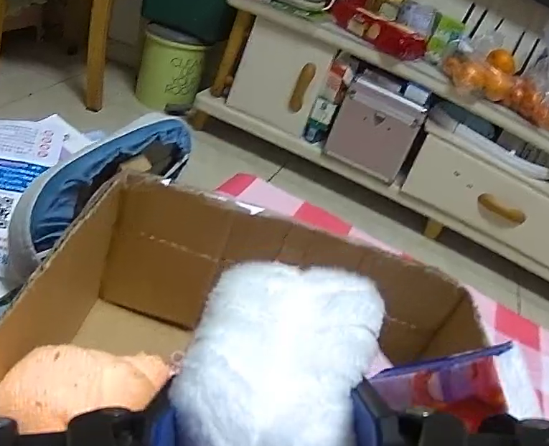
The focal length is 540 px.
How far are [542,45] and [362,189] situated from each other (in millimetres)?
618

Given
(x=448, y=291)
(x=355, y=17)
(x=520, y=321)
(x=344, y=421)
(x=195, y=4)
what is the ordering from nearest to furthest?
(x=344, y=421)
(x=448, y=291)
(x=520, y=321)
(x=355, y=17)
(x=195, y=4)

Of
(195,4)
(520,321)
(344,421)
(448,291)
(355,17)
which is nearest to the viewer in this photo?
(344,421)

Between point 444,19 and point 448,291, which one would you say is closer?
point 448,291

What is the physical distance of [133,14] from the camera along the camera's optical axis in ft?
4.984

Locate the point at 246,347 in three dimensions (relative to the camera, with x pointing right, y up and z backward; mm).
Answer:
(-6, -28, -119)

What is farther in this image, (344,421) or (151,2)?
(151,2)

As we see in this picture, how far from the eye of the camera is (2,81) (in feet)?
4.435

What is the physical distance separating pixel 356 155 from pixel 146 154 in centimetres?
88.9

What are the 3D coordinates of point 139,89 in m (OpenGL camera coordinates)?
(-0.389, 0.389, -1.492)

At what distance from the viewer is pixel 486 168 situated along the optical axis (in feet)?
3.988

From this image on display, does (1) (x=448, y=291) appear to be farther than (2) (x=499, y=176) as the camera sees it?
No

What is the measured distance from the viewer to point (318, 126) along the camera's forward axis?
1.339 m

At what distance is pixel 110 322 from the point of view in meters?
0.295

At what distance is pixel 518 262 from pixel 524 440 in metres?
1.332

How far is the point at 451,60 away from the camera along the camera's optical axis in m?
1.185

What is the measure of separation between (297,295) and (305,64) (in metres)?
1.219

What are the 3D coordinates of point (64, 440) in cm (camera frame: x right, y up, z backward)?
(-4.0, -4.1, -9.0)

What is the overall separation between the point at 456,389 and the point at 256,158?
126.9 cm

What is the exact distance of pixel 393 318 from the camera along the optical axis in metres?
0.290

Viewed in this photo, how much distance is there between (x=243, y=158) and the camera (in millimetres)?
1383

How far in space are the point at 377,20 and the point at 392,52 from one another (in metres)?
0.084

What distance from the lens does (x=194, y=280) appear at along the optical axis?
292 mm
